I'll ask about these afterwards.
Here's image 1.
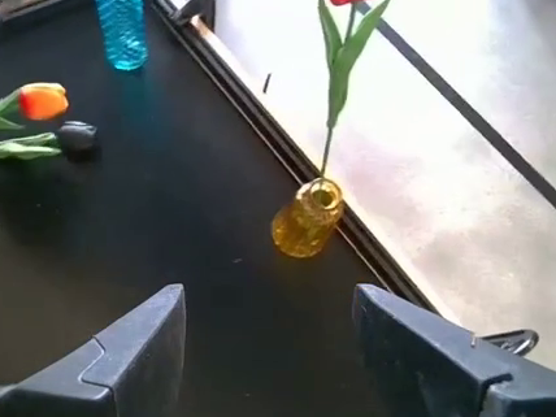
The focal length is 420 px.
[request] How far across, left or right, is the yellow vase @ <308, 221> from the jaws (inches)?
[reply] right 2.3 in
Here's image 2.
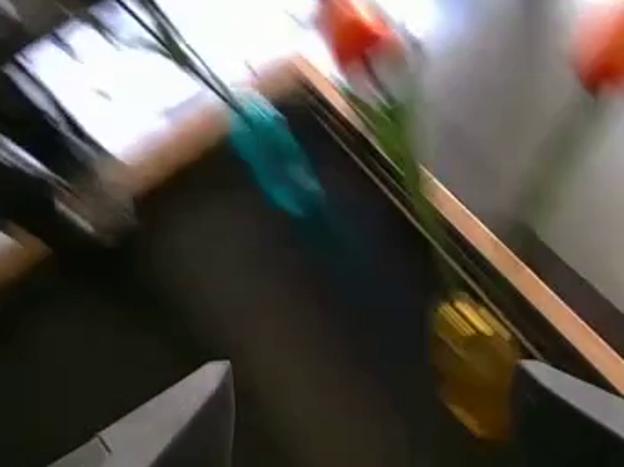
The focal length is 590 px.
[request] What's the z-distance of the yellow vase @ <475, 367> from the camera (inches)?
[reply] around 15.5 in
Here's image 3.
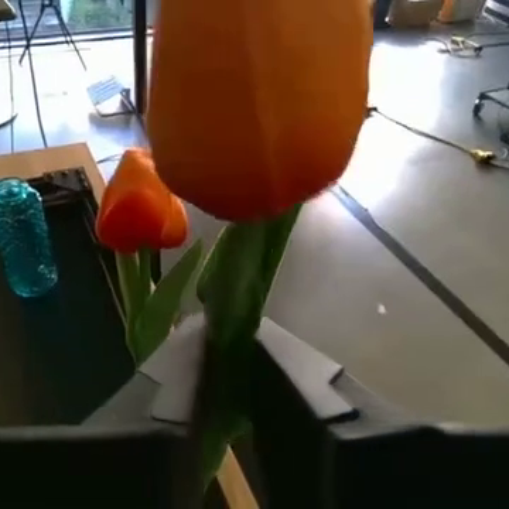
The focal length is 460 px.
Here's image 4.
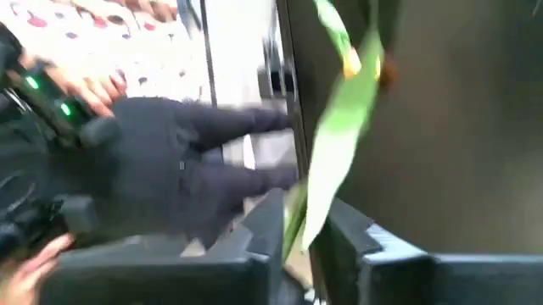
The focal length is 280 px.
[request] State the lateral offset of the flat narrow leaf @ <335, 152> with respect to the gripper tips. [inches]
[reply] right 0.4 in
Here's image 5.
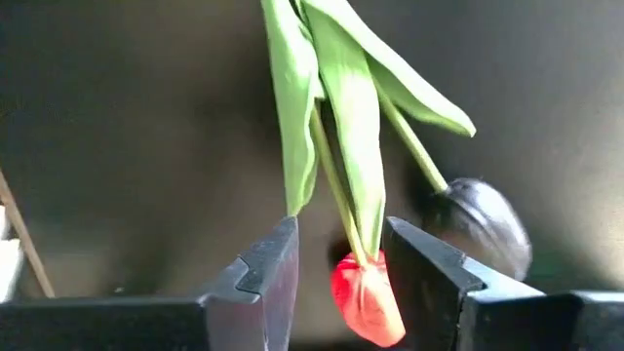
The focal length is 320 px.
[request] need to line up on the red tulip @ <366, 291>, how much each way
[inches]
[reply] right 0.3 in; down 1.3 in
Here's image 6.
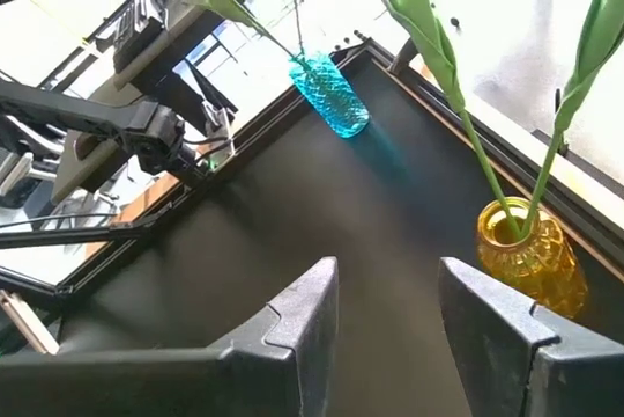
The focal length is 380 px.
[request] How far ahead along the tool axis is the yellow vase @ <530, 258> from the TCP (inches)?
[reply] around 4.1 in
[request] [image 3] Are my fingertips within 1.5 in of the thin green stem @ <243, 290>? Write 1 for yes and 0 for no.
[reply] 1
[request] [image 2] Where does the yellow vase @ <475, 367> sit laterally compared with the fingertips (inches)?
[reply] right 3.4 in
